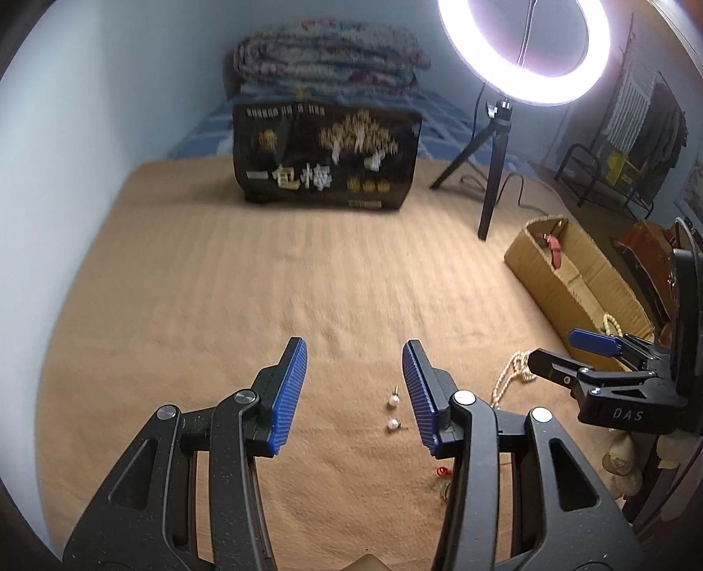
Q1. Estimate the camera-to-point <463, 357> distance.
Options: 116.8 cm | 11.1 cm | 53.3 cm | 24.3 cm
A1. 24.3 cm

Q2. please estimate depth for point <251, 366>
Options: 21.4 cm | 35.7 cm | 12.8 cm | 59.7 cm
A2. 21.4 cm

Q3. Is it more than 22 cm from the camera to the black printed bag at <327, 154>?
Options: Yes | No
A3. Yes

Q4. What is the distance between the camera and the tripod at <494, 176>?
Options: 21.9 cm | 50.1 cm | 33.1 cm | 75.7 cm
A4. 33.1 cm

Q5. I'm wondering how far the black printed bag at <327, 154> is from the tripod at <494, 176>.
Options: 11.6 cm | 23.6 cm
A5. 23.6 cm

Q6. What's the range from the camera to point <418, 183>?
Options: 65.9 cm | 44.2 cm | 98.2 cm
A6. 44.2 cm

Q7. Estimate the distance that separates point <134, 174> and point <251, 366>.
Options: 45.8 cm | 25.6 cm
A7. 45.8 cm

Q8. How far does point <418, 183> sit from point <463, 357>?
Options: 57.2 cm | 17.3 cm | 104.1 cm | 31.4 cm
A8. 31.4 cm

